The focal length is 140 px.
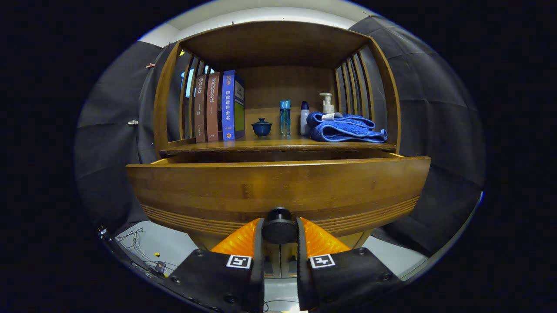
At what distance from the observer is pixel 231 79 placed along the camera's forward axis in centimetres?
35.1

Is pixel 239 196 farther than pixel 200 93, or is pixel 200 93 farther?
pixel 200 93

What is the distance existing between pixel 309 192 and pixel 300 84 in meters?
0.563

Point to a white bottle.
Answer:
[304,118]

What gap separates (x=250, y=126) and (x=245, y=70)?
306 millimetres

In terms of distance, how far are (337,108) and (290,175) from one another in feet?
1.759

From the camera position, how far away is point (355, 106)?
0.398 meters

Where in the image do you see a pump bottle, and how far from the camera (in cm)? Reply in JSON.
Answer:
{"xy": [327, 104], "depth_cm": 46.2}

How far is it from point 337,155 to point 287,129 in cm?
26.6

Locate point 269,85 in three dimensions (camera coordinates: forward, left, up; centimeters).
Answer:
(51.4, 5.1, 36.6)

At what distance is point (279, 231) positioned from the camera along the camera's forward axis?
10.8 centimetres

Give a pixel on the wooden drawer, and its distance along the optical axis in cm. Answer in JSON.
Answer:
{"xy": [278, 189], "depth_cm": 13.4}

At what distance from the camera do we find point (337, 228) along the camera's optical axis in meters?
0.149

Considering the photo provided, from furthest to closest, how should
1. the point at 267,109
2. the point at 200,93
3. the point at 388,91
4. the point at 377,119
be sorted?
the point at 377,119
the point at 267,109
the point at 200,93
the point at 388,91

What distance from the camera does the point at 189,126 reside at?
0.362 meters

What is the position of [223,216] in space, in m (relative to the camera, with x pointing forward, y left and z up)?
(0.140, 0.065, -0.070)

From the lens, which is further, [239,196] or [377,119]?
[377,119]

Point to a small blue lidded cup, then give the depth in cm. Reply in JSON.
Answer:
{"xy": [262, 127], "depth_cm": 45.6}

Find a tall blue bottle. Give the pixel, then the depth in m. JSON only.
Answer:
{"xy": [284, 117], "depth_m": 0.465}

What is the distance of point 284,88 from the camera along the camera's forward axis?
0.519 meters

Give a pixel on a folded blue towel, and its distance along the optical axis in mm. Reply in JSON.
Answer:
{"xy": [346, 128], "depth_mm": 274}

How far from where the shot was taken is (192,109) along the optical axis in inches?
13.65

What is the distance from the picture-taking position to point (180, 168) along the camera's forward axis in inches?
4.93
